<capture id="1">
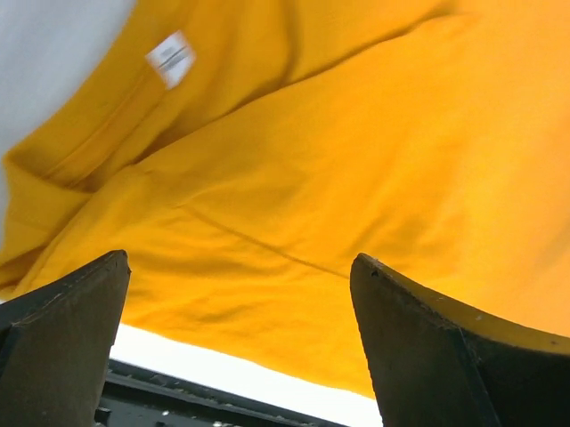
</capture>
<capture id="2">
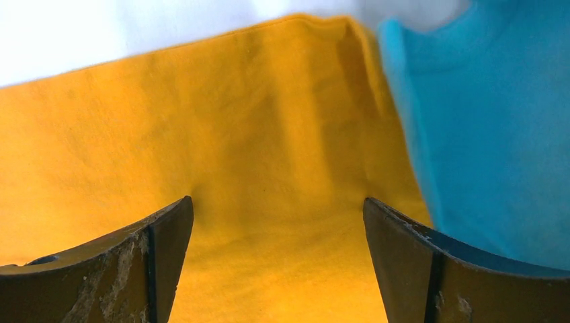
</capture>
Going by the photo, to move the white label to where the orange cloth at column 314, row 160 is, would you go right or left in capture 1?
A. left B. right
B
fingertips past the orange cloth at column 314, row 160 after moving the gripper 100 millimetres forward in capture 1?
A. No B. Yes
B
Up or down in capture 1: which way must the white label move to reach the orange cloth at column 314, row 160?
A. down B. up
A
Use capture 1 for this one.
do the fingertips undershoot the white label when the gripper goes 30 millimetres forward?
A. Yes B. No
A
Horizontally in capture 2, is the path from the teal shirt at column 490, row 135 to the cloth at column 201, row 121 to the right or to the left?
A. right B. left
B
